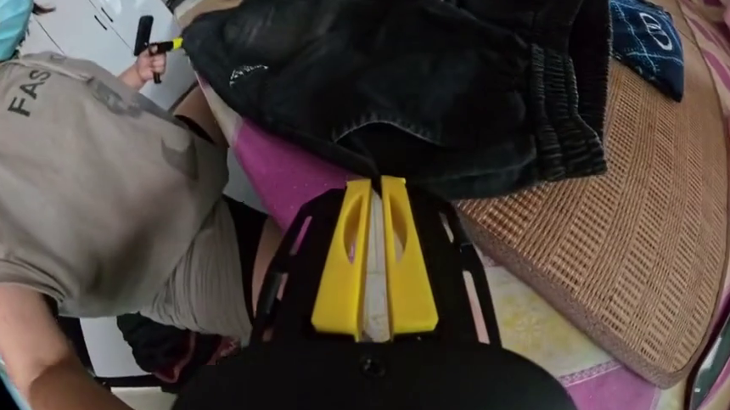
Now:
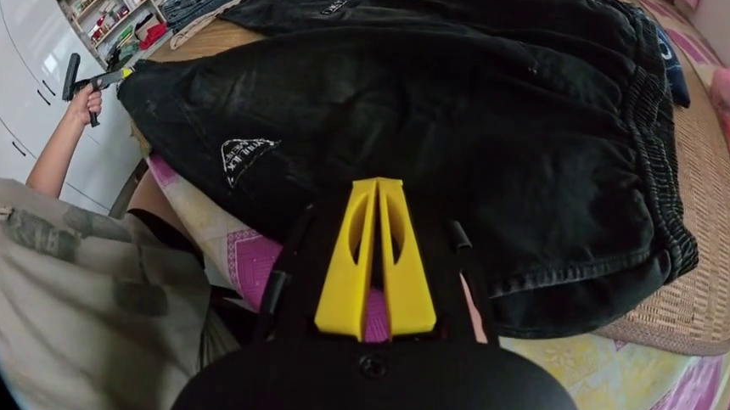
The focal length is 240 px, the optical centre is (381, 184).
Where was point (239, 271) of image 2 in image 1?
[237, 134]
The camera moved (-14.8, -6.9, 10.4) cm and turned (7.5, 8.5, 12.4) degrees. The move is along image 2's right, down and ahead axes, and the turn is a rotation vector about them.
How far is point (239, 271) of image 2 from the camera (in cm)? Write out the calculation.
Match in image 1: (237, 134)
Lens distortion: too large to triangulate
Depth by eye ≈ 21.4 cm
